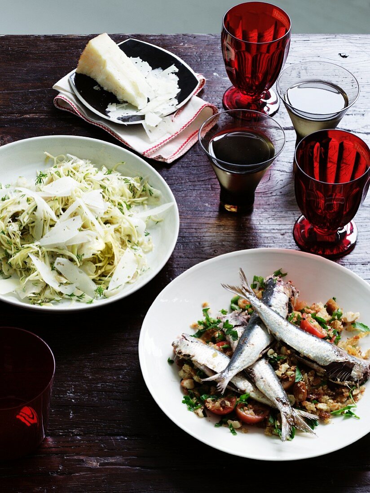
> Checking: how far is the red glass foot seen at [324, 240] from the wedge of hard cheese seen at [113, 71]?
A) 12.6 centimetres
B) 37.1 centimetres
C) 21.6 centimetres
B
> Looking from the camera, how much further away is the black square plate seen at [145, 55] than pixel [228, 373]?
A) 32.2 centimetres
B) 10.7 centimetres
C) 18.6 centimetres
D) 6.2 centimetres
A
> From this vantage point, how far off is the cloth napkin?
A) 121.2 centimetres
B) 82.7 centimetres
A
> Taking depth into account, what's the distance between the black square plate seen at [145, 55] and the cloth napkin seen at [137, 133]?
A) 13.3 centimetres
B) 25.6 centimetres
A
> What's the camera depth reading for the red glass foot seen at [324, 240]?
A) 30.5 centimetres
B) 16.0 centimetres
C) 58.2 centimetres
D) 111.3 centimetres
D
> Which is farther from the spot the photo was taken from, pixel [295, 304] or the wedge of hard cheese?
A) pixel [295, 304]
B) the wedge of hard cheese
B
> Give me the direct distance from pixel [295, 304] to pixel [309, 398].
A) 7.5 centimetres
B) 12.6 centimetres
B
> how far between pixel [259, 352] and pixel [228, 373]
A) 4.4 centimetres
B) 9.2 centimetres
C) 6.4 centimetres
A
